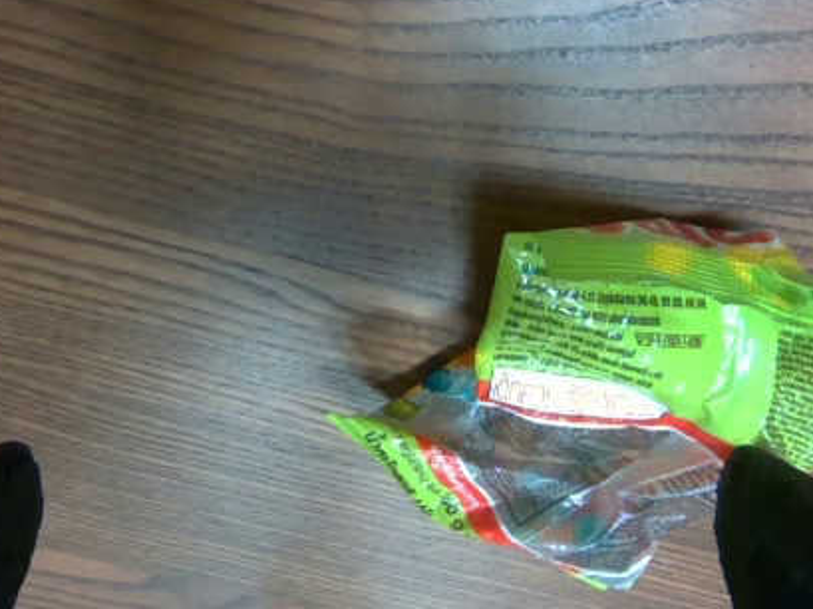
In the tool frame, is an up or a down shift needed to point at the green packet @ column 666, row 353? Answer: Down
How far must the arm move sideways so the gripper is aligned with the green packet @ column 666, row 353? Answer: Right: 75 mm
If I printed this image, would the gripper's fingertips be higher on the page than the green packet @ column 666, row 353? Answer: No
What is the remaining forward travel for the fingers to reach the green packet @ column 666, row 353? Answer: About 64 mm
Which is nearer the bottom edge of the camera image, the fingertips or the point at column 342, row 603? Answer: The point at column 342, row 603
